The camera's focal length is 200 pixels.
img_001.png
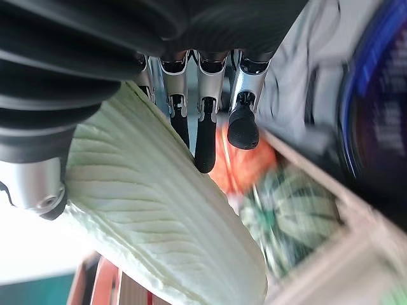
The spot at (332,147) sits 0.509 m from the camera.
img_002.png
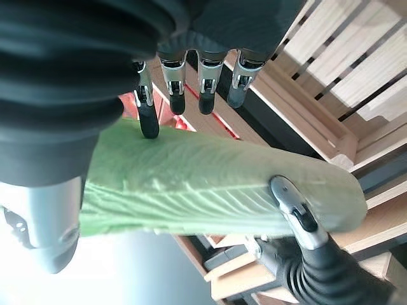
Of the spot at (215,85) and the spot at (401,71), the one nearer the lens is the spot at (215,85).
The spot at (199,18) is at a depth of 0.068 m.
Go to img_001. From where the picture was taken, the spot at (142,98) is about 0.099 m away.
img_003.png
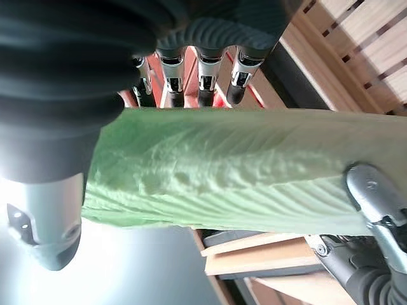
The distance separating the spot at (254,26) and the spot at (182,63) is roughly 0.061 m.
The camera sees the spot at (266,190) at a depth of 0.093 m.
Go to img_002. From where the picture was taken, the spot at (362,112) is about 0.467 m away.
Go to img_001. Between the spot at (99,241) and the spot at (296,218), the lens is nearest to the spot at (99,241).
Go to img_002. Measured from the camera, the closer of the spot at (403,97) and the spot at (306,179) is the spot at (306,179).
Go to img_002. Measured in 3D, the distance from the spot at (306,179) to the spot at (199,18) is 0.138 m.
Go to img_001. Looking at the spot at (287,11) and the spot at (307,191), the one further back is the spot at (307,191).
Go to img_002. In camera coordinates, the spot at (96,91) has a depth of 0.051 m.
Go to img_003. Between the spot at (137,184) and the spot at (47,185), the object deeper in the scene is the spot at (137,184).
